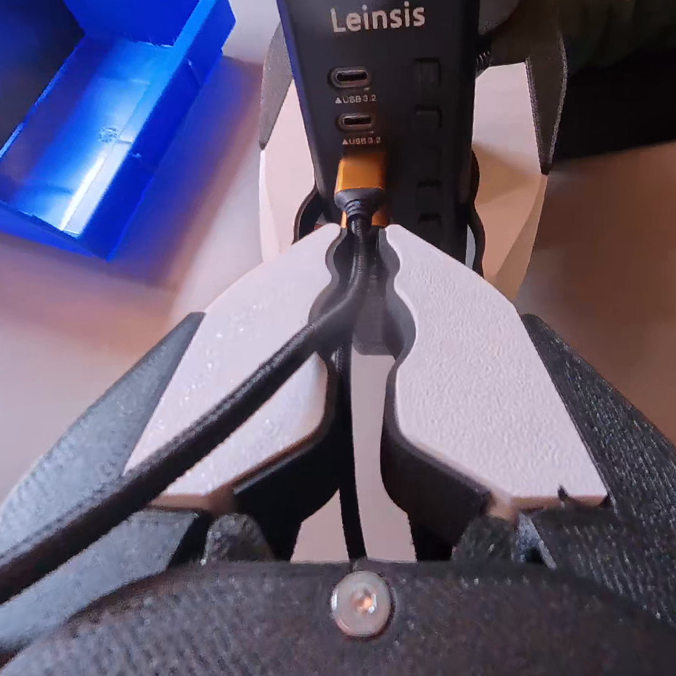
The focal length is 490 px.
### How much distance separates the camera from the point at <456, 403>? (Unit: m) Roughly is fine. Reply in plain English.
Looks like 0.08 m.

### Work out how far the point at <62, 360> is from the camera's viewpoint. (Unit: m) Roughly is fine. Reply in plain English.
The point at <62, 360> sits about 0.32 m away.

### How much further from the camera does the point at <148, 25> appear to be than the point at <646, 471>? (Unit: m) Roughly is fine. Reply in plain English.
by 0.29 m

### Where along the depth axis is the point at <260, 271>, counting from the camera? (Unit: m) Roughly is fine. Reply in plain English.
The point at <260, 271> sits about 0.11 m away.

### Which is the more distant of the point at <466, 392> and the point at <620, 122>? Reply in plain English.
The point at <620, 122> is the farther one.

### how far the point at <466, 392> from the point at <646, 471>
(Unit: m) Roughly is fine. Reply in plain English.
That's roughly 0.03 m.

